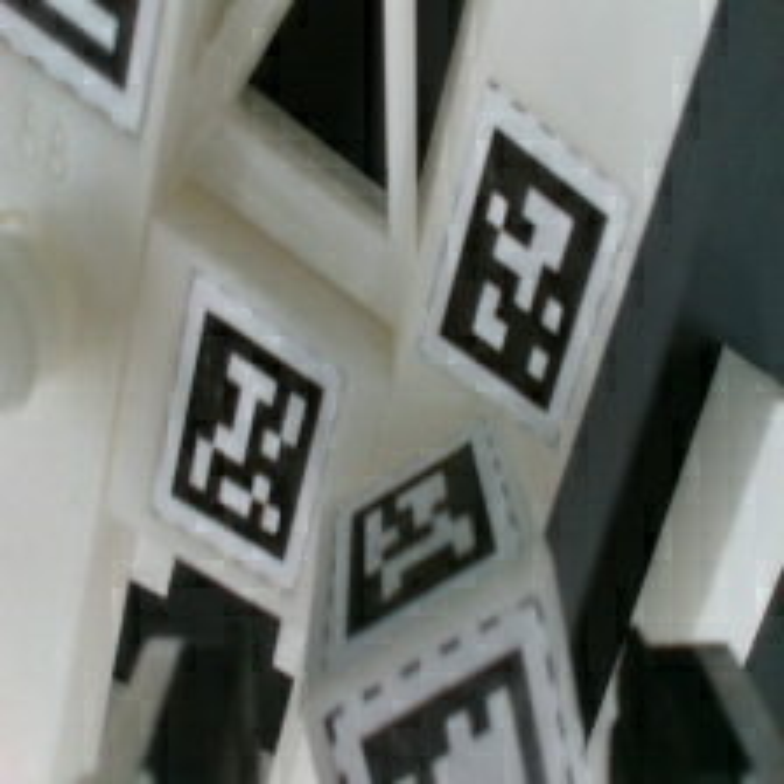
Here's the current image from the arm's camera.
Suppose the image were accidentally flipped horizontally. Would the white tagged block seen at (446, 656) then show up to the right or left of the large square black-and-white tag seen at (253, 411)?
Left
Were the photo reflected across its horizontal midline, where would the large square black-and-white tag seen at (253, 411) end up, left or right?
Left
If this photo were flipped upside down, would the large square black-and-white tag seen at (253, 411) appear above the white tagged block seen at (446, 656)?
No
